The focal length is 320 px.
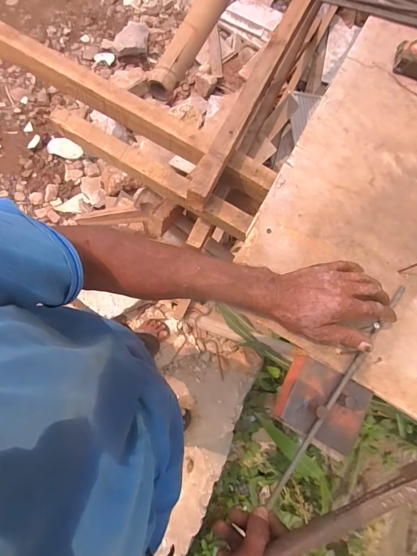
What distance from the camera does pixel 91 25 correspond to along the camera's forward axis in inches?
63.10

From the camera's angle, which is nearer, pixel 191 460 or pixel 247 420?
pixel 191 460

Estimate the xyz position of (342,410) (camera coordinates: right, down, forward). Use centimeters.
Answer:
(17.1, 16.8, 42.2)

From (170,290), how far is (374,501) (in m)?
0.293

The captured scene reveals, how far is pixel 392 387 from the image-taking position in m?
0.435

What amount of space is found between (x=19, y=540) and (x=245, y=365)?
1.247 m

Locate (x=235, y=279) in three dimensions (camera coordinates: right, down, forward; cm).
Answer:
(3.2, 0.1, 38.2)

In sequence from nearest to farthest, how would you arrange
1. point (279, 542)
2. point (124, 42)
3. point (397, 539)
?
point (279, 542), point (397, 539), point (124, 42)

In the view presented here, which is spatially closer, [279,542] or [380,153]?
[279,542]

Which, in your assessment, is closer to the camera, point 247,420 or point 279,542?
point 279,542

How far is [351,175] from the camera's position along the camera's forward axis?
19.95 inches

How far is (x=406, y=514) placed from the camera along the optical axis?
3.981ft

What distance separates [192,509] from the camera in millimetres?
1234

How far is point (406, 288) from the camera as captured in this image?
1.535ft

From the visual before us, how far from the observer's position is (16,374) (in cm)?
18.5

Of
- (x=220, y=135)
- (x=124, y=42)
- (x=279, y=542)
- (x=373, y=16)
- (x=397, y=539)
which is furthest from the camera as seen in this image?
(x=124, y=42)

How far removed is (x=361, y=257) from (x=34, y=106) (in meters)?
1.675

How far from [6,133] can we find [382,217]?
1.708 m

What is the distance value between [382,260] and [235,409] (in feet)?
3.496

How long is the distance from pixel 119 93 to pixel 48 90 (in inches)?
48.57

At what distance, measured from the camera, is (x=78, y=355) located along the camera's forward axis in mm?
259

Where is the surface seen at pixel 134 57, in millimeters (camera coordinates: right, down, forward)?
(-382, -1139, 1592)

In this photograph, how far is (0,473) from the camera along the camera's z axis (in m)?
0.154
